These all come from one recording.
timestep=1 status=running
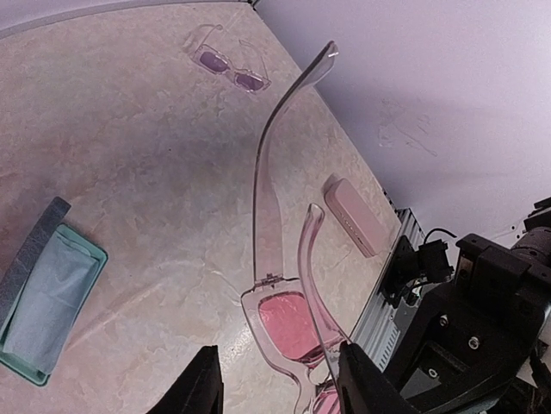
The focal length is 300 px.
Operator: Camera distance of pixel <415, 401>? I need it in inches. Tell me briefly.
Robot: About 4.0 inches from the camera.
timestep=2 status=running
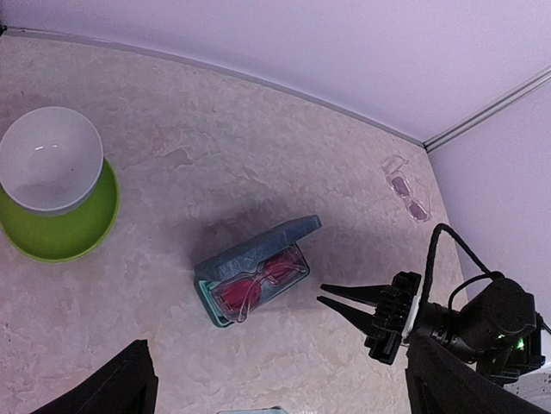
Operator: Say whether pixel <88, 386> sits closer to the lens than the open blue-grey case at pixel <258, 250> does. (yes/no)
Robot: yes
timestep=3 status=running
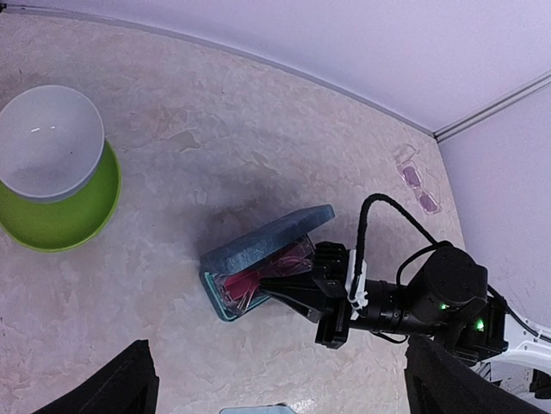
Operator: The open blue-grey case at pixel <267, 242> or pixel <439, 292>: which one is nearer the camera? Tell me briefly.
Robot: Going with pixel <439, 292>.
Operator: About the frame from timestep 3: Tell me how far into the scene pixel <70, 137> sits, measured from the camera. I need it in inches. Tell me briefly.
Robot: About 10.4 inches from the camera.
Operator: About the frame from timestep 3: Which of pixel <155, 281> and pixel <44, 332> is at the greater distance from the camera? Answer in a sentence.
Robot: Pixel <155, 281> is more distant.
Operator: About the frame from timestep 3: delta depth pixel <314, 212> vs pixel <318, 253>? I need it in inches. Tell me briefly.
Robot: 4.0 inches more distance.
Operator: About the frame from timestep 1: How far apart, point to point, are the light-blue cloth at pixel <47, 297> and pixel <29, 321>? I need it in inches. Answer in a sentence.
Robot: I get 1.3 inches.
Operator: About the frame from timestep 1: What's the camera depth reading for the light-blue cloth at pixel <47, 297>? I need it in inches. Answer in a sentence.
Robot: It's roughly 9.2 inches from the lens.
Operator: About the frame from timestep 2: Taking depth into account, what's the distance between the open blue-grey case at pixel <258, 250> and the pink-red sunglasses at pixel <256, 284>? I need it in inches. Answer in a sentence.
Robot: The distance is about 3.0 inches.
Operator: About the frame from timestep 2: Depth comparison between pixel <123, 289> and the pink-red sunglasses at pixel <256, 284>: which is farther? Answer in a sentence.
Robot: The more distant is the pink-red sunglasses at pixel <256, 284>.
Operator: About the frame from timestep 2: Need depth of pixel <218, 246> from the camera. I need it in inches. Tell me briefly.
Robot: Roughly 15.2 inches from the viewpoint.
